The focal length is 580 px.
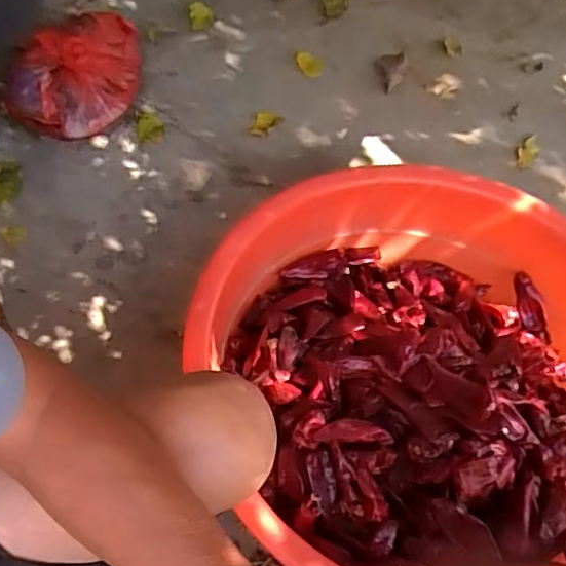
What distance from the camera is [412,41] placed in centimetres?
123.2

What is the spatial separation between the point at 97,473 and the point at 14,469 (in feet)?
0.192

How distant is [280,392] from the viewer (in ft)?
2.286

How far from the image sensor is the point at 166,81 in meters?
1.123

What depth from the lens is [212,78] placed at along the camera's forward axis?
3.807 feet

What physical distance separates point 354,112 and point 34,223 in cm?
60.9

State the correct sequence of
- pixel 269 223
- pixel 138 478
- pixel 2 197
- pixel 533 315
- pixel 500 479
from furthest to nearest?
pixel 2 197 > pixel 533 315 > pixel 269 223 > pixel 500 479 > pixel 138 478

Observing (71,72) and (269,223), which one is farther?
(71,72)

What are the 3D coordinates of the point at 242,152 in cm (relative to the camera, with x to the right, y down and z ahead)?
(-7.9, -23.3, 109.6)

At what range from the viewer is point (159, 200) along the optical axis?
40.46 inches

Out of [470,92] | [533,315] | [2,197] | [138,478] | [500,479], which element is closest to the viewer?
[138,478]

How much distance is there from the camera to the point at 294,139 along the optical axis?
3.625 feet

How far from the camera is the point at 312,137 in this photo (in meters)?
1.110

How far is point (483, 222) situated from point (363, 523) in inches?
17.99

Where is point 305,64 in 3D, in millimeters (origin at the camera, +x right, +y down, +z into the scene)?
(34, -406, 1173)

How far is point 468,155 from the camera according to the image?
112.9cm

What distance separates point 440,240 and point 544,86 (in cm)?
51.2

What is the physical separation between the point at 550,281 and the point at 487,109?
18.15 inches

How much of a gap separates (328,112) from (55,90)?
1.610 ft

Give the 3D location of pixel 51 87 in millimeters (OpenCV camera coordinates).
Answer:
(-410, -342, 1022)

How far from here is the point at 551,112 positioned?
47.31 inches

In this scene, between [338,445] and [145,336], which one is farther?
[145,336]

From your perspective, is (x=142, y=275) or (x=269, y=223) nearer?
(x=269, y=223)
